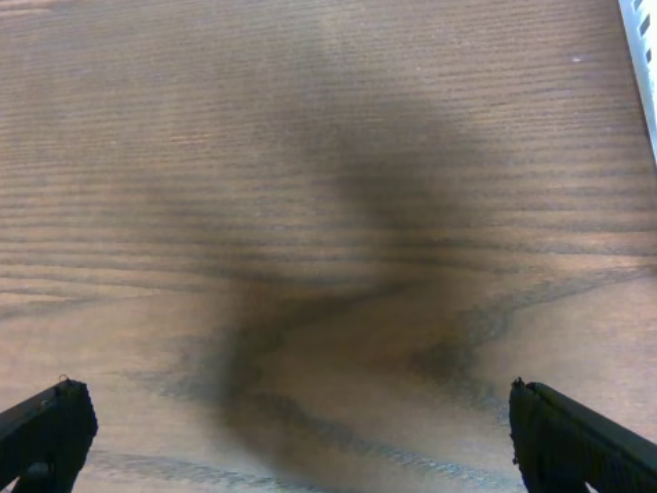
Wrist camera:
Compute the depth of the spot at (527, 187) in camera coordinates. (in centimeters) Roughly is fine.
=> 20
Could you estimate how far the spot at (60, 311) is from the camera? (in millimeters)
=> 202
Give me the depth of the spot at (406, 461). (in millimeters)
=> 171
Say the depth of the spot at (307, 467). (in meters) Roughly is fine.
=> 0.17
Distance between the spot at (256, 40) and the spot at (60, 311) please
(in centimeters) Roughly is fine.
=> 17
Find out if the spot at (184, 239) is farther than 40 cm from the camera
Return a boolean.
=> False
